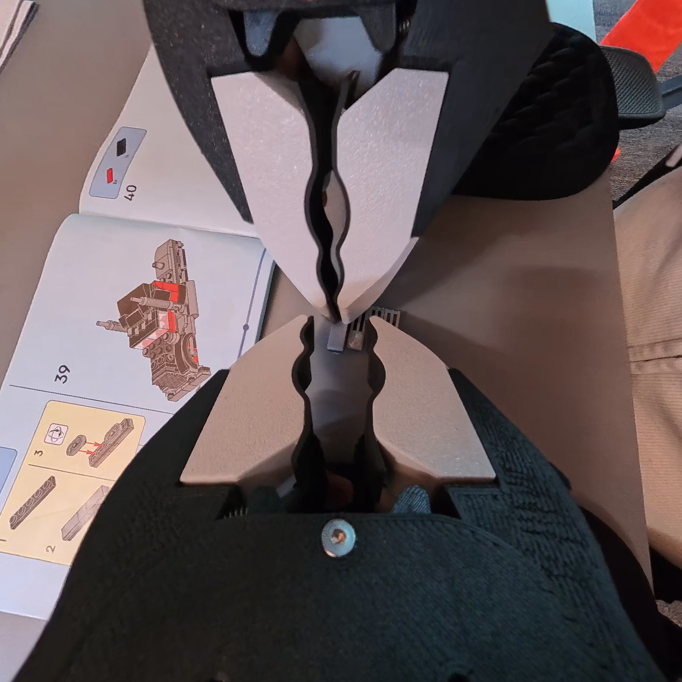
[request] How far from the grey lego assembly seen at x=337, y=339 is the black chair seen at x=552, y=111?
A: 8.9 cm
B: 18.2 cm
[reply] B
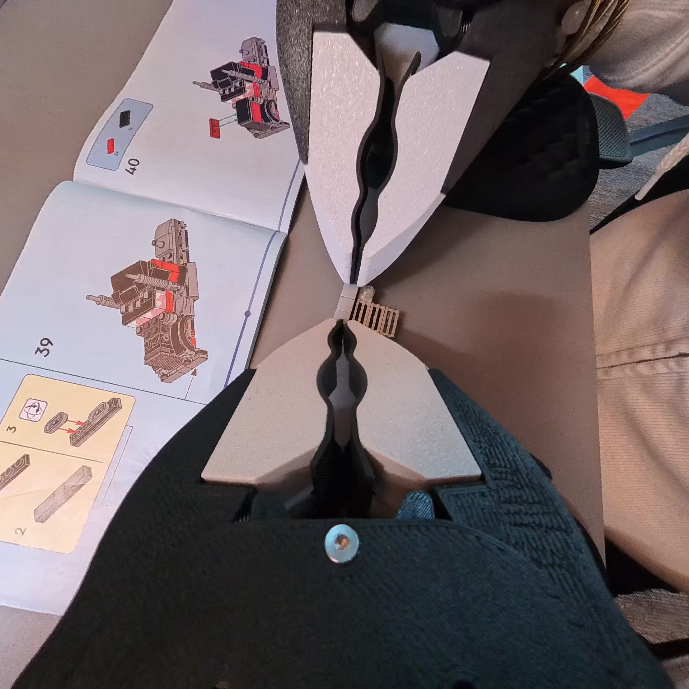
[request] How far from the black chair seen at x=521, y=149 is the open instruction booklet seen at x=149, y=261?
A: 13.1 cm
B: 23.2 cm
[reply] B
